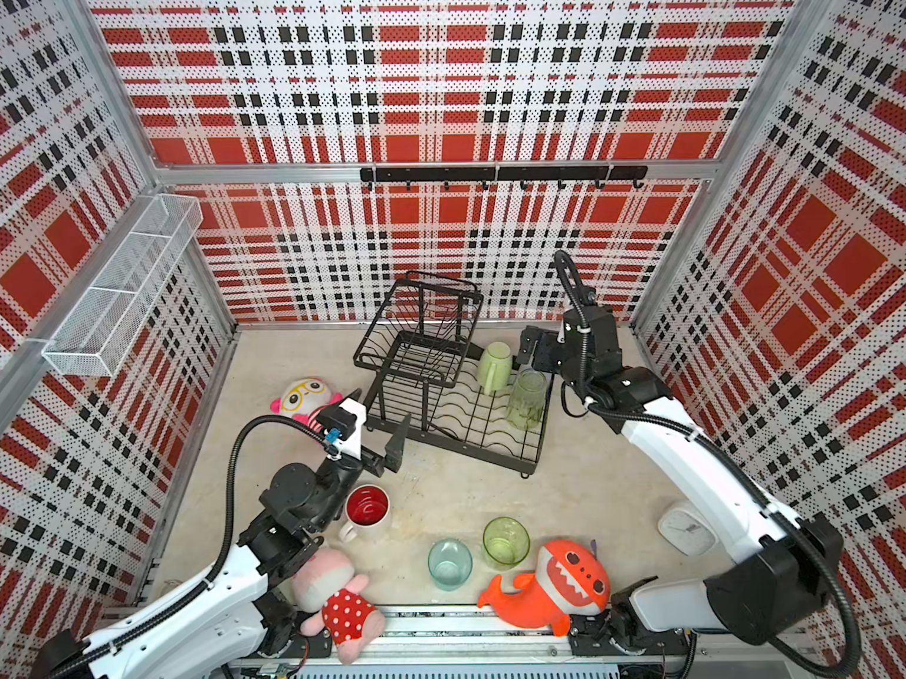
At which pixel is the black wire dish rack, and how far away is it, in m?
(424, 387), 0.823 m
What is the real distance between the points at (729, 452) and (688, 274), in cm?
43.0
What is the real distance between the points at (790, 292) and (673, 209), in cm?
33.5
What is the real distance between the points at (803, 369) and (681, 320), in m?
0.361
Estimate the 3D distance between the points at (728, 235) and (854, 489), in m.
0.537
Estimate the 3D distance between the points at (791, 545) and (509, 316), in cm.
90.0
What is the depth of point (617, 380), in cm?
54.7
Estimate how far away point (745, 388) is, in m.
0.875
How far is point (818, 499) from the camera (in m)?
0.719
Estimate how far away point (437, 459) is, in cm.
96.7
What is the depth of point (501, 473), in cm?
94.5
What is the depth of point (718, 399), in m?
0.959
